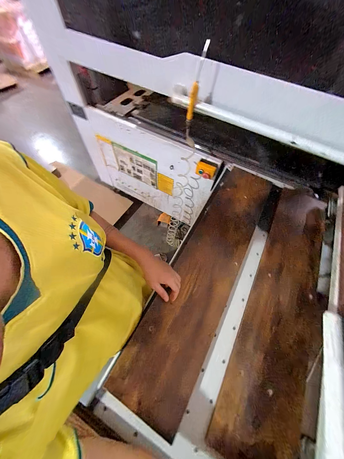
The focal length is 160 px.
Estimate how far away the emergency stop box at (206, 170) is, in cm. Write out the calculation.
Edges: (196, 165), (216, 173)
Physical span ≈ 13.0 cm
Span in pixels = √((216 − 196)² + (173 − 165)²) = 22 px
Depth = focal length × physical span / span in pixels = 160 × 13.0 / 22 = 94.5 cm
